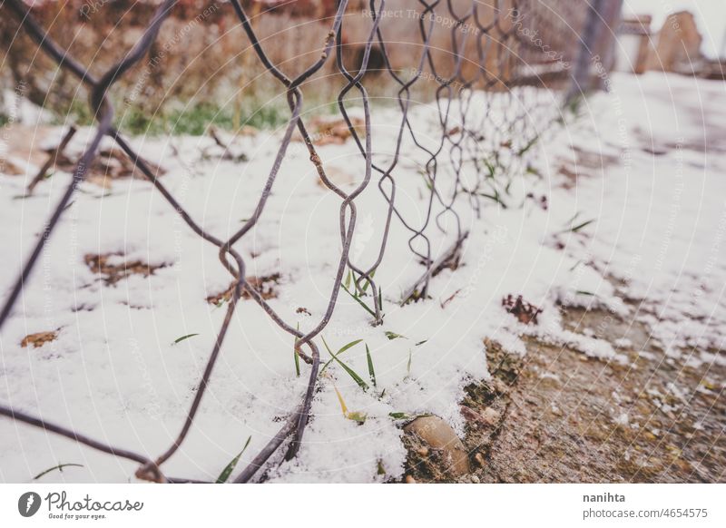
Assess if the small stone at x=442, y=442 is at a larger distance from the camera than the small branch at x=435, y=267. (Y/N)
N
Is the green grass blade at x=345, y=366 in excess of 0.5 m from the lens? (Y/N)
N
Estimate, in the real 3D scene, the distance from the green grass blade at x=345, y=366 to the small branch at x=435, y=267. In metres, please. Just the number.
0.174
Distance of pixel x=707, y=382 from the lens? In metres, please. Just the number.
0.463
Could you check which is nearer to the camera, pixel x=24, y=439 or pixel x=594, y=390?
pixel x=24, y=439
